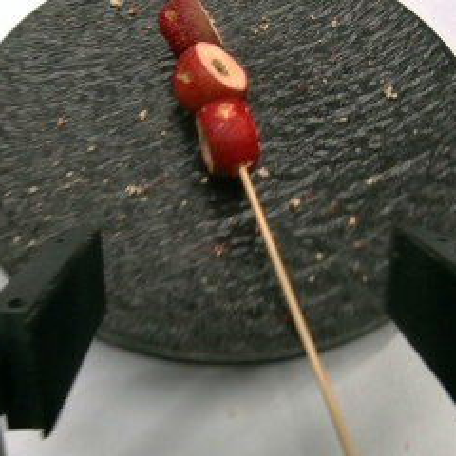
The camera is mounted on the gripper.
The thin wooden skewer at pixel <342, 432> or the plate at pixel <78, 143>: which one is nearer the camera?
Looks like the thin wooden skewer.

